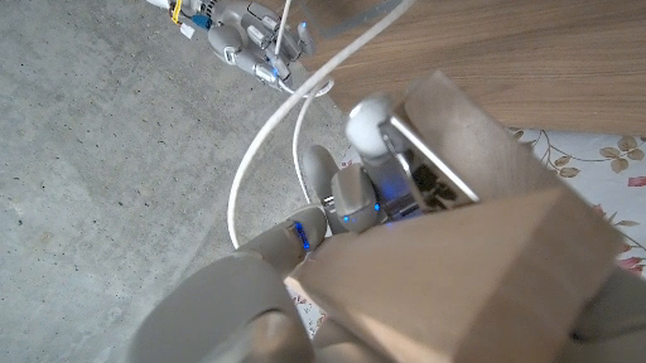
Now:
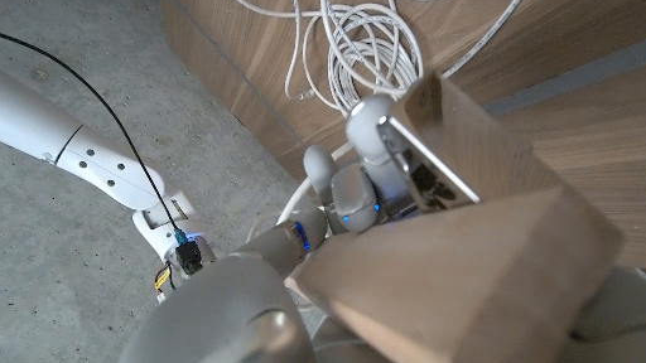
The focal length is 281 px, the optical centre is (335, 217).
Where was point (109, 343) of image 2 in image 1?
[122, 217]
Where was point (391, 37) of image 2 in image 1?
out of view
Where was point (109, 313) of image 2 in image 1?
[115, 189]
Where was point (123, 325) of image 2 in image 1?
[131, 201]
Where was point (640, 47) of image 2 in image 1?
out of view
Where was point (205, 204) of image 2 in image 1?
[192, 77]
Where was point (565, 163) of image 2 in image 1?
[598, 9]
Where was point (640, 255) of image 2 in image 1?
[644, 121]
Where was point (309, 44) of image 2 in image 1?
out of view
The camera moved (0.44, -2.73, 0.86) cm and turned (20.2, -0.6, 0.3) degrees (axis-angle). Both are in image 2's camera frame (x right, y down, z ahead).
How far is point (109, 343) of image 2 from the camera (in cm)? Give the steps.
Same point in image 1: (122, 217)
Lens distortion: small, but non-square pixels can throw off triangulation
Estimated depth ≈ 68.9 cm
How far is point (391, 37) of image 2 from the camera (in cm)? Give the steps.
Same point in image 1: out of view, so can't triangulate
Estimated depth ≈ 32.3 cm
